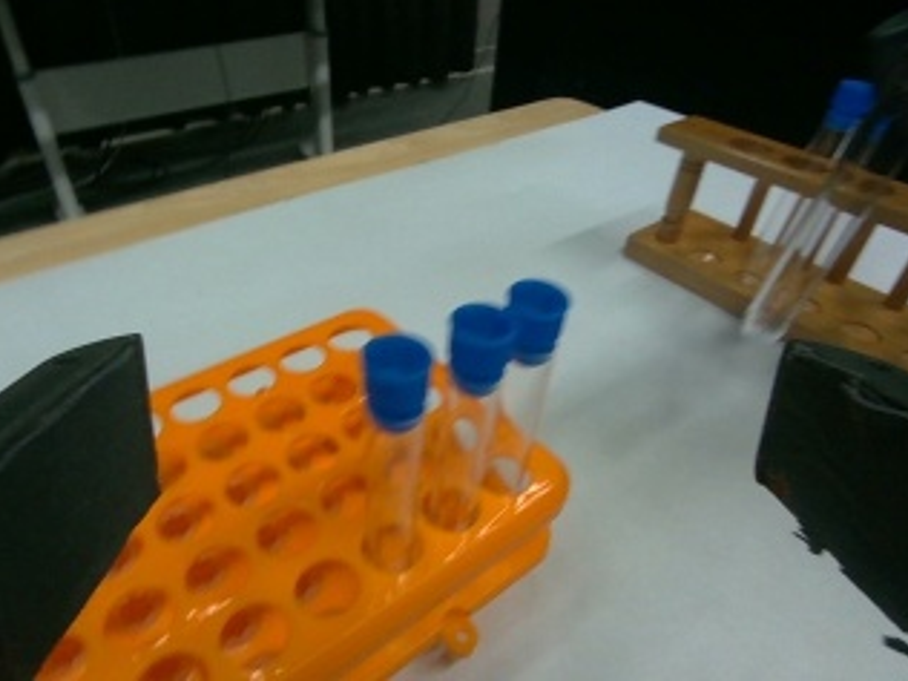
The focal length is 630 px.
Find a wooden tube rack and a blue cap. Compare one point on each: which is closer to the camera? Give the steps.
Wooden tube rack: at (693, 248), depth: about 38.2 cm
Blue cap: at (484, 329), depth: about 15.1 cm
Depths: 15.1 < 38.2
Closer to the camera: blue cap
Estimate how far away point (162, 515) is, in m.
0.191
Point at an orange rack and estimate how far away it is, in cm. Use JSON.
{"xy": [242, 593], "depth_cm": 17.1}
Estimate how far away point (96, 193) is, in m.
1.785
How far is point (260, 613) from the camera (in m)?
0.169
